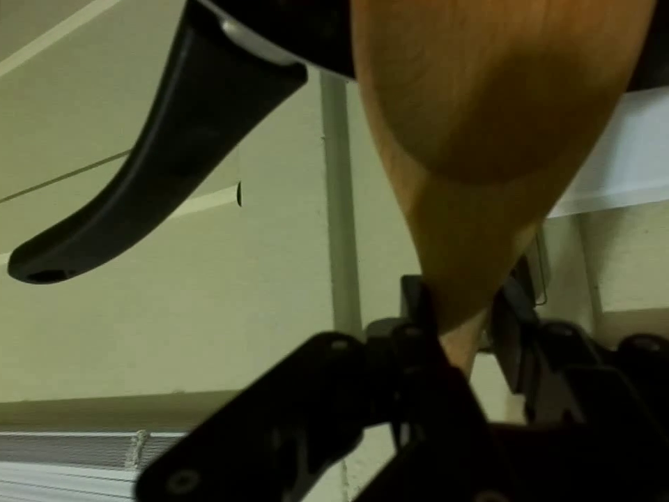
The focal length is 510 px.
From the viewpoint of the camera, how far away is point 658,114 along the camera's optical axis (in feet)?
0.75

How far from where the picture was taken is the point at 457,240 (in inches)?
5.73

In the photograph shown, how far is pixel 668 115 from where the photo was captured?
0.23 meters

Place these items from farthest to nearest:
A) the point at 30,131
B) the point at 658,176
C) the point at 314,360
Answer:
the point at 30,131, the point at 658,176, the point at 314,360

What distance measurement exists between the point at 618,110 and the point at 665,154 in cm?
3.0

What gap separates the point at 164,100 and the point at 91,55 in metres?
0.73

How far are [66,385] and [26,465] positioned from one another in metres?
0.12

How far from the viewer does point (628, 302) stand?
11.25 inches

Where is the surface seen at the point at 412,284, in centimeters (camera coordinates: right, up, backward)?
(2.4, -1.0, -15.6)

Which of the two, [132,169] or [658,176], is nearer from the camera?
[132,169]

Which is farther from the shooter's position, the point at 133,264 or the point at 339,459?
the point at 133,264

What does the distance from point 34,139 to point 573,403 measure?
94.7cm

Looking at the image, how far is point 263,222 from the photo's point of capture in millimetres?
420

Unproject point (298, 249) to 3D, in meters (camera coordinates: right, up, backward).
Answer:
(-0.027, 0.001, -0.395)

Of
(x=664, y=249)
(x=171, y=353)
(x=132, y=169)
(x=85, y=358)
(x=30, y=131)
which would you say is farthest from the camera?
(x=30, y=131)

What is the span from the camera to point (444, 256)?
147 mm

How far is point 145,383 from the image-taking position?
0.69m

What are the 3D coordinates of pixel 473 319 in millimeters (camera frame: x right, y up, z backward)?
(42, -21, -151)

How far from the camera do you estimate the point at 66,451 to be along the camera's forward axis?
695 millimetres

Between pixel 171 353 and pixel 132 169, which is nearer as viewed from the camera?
pixel 132 169

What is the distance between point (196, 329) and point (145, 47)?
0.39 meters

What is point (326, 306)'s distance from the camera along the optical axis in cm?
37.5

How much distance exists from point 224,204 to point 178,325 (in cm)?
16.7
